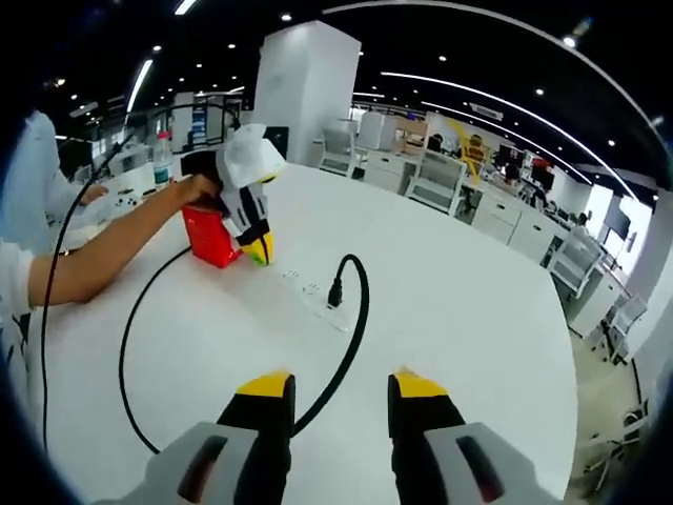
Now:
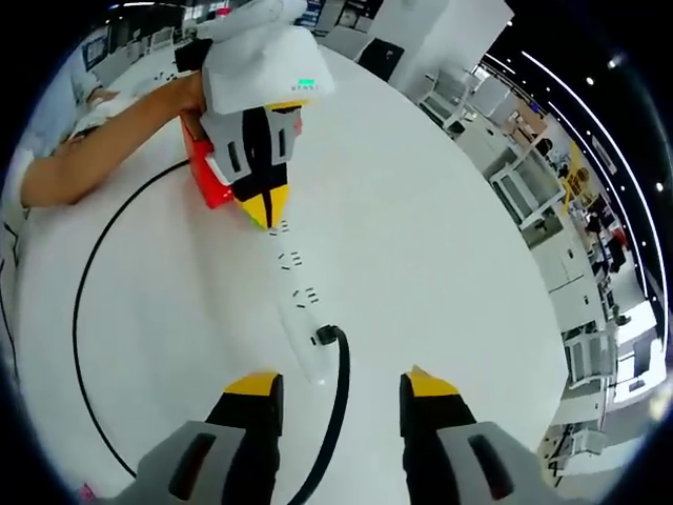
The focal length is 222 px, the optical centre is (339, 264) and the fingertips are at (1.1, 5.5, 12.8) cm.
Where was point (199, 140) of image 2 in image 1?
[213, 212]
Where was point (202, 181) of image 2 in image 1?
[212, 250]
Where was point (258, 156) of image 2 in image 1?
[252, 215]
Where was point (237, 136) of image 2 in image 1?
[239, 204]
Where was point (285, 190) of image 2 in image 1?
[272, 233]
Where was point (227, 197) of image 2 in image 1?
[231, 257]
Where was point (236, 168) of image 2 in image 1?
[243, 223]
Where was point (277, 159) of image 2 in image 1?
[261, 216]
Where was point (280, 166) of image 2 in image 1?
[264, 220]
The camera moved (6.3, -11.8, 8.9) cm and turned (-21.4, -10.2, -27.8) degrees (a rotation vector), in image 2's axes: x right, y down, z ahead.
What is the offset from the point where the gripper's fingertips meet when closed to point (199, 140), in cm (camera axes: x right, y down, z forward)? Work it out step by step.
Match in image 1: (213, 212)
Lens distortion: too large to triangulate
Estimated depth: about 13.9 cm
Right of the camera: about -11.8 cm
Down from the camera: about -10.5 cm
Offset = (right, down, depth) - fingertips = (-11.8, -10.5, 13.9) - (1.1, 5.5, 12.8) = (-12.9, -16.0, 1.1) cm
Between the fingers? no
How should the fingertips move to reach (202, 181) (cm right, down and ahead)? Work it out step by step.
Match in image 1: (212, 250)
Lens distortion: too large to triangulate
Estimated depth: about 18.3 cm
Right of the camera: about -13.9 cm
Down from the camera: about -8.4 cm
Offset = (right, down, depth) - fingertips = (-13.9, -8.4, 18.3) - (1.1, 5.5, 12.8) = (-15.0, -13.9, 5.5) cm
Between the fingers? no
